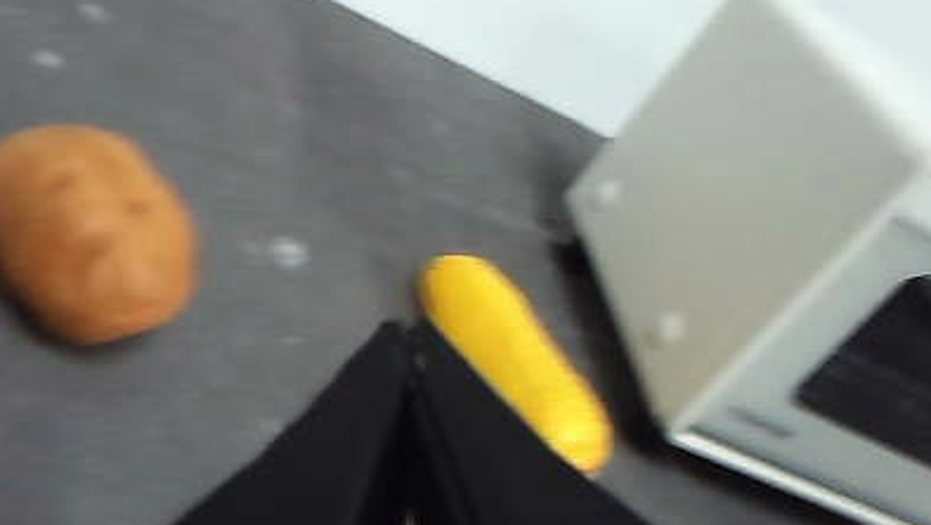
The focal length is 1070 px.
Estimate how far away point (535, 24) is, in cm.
84.8
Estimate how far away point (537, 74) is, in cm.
87.2
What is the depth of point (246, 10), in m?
0.691
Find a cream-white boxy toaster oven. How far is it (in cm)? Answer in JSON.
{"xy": [863, 325], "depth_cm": 48.1}
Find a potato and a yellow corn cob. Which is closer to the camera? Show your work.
Potato: at (86, 230), depth ≈ 35.2 cm
Yellow corn cob: at (469, 296), depth ≈ 49.6 cm
Depths: 35.2 < 49.6
Closer: potato
